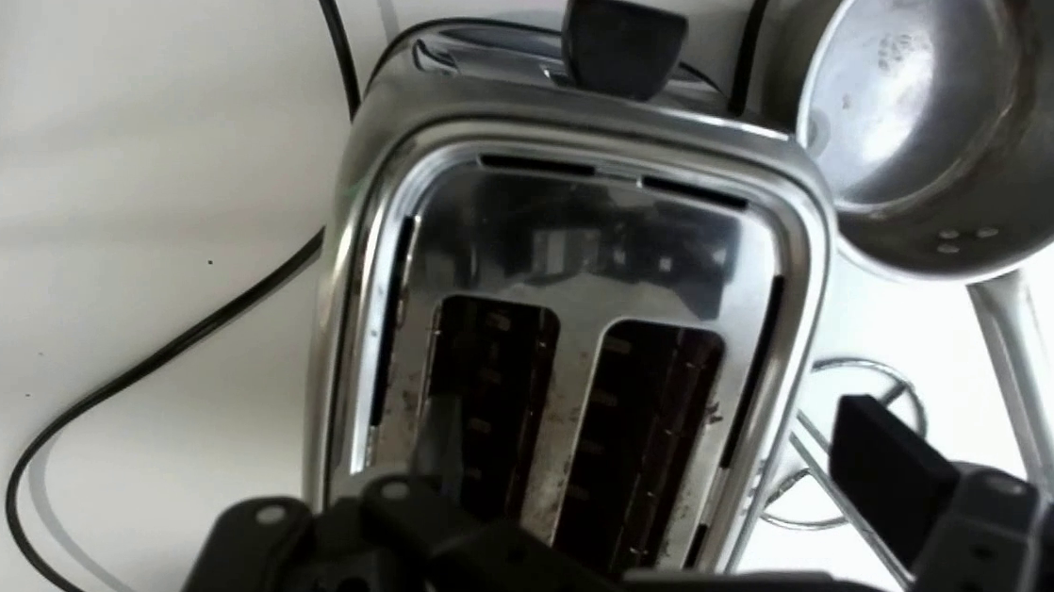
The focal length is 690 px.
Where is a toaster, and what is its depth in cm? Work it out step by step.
Position in the image: (576, 265)
Edges: (326, 247), (808, 352)
Apparent span = sqrt((808 - 326)^2 + (352 - 247)^2) = 493 px
True span: about 14.1 cm
Depth = focal length * true span / apparent span = 690 * 14.1 / 493 = 19.7 cm
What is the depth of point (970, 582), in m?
0.086
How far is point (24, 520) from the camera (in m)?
0.425
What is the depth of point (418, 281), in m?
0.189
